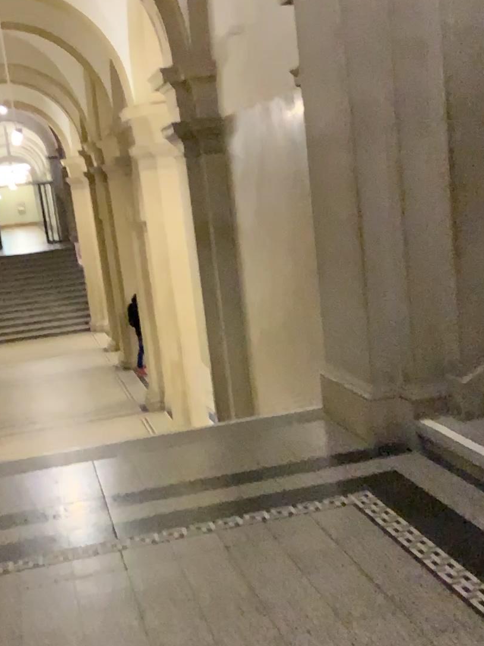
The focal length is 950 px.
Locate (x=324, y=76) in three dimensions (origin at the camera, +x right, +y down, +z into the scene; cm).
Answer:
(42, -123, 483)

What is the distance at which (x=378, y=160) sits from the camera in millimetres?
4588

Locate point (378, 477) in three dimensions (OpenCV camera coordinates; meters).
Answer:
(0.64, 0.73, 4.43)

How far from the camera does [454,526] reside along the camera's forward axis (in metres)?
3.71

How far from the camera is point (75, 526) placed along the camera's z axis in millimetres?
4226

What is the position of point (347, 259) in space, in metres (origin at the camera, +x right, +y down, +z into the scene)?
(0.54, -0.33, 4.91)

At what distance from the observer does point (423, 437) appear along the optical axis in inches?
177

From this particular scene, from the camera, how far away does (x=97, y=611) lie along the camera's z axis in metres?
3.29

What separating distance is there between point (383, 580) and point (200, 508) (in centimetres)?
121

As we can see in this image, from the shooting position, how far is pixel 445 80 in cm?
443

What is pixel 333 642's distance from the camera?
9.41 feet

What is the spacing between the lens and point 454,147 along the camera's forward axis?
4.44 metres

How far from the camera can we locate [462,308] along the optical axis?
4.54 m
